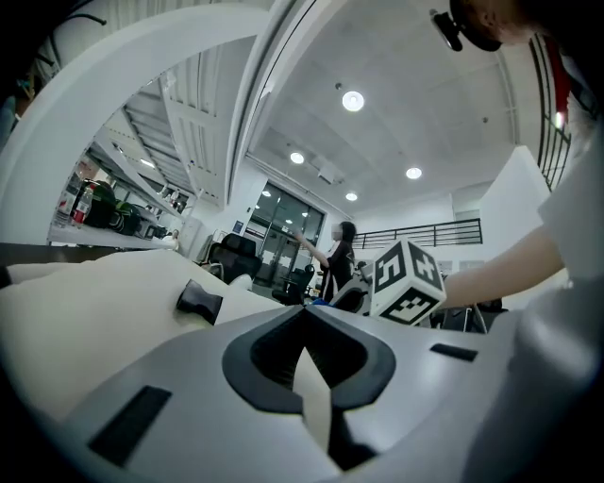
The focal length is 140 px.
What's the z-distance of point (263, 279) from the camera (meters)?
5.75

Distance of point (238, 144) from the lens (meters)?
2.11

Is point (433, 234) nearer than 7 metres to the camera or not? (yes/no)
Yes.

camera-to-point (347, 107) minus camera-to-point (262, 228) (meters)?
-3.34

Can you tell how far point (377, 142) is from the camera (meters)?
4.15

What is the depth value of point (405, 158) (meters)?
4.16

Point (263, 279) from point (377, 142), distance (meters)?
6.87

